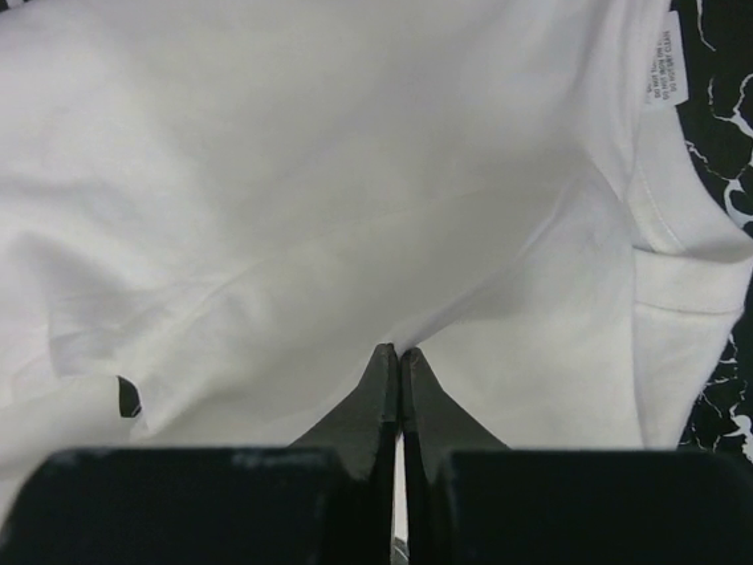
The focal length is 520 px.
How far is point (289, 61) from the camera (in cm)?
18.6
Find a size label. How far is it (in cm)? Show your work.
Position in the image: (667, 80)
Edges: (666, 17), (666, 106)
Size in pixels = 106 − 17 = 89 px
True size ≈ 2.9 cm
Distance = focal length × true size / size in pixels = 520 × 2.9 / 89 = 16.9 cm
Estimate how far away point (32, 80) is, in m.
0.193
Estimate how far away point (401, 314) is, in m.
0.216
